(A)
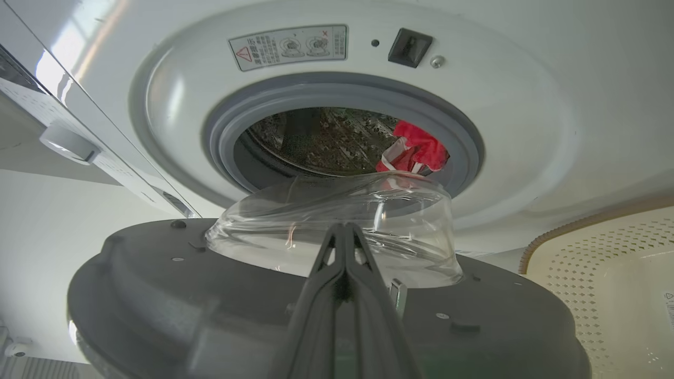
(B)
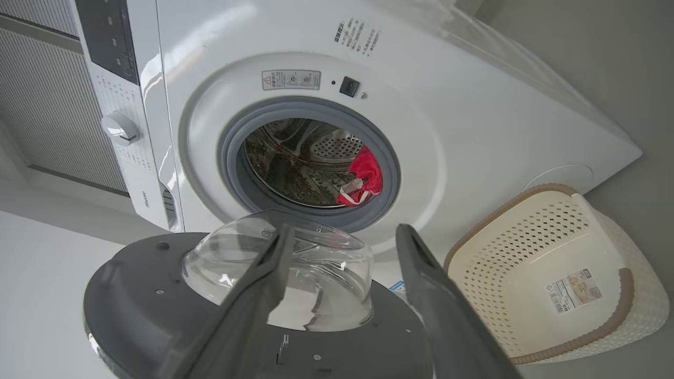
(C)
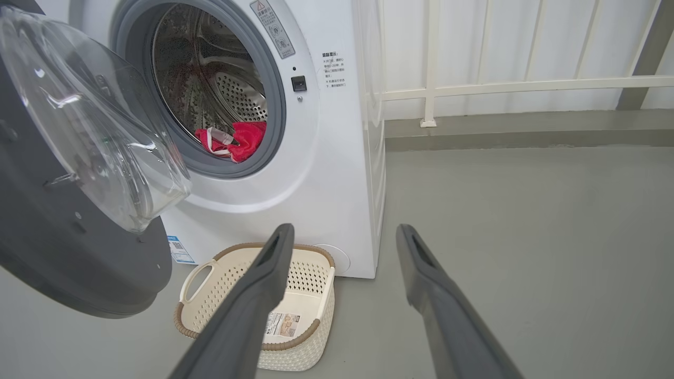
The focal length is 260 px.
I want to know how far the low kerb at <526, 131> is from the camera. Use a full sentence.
From the lens, the low kerb at <526, 131> is about 1.093 meters away.
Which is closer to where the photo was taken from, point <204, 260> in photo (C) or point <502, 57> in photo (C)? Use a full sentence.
Between point <502, 57> in photo (C) and point <204, 260> in photo (C), the nearer to the camera turns out to be point <204, 260> in photo (C).
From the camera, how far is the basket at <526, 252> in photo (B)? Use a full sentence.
The camera is separated from the basket at <526, 252> in photo (B) by 0.520 meters.
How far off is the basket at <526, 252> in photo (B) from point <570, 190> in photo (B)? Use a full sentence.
Point <570, 190> in photo (B) and the basket at <526, 252> in photo (B) are 0.211 meters apart.
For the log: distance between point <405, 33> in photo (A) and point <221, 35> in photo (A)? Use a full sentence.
The distance from point <405, 33> in photo (A) to point <221, 35> in photo (A) is 0.121 meters.
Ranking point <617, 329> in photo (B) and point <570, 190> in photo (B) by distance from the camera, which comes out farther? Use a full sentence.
Between point <617, 329> in photo (B) and point <570, 190> in photo (B), the greater distance from the camera belongs to point <570, 190> in photo (B).
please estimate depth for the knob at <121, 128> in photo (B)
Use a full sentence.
The distance from the camera to the knob at <121, 128> in photo (B) is 0.399 meters.
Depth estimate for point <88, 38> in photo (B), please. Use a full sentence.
Measured from the camera, point <88, 38> in photo (B) is 0.324 meters away.
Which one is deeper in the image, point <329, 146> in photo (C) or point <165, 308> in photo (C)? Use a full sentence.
In terms of distance to the camera, between point <165, 308> in photo (C) and point <329, 146> in photo (C) the larger belongs to point <165, 308> in photo (C).
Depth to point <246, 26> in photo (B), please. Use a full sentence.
In camera coordinates, point <246, 26> in photo (B) has a depth of 0.294 meters.
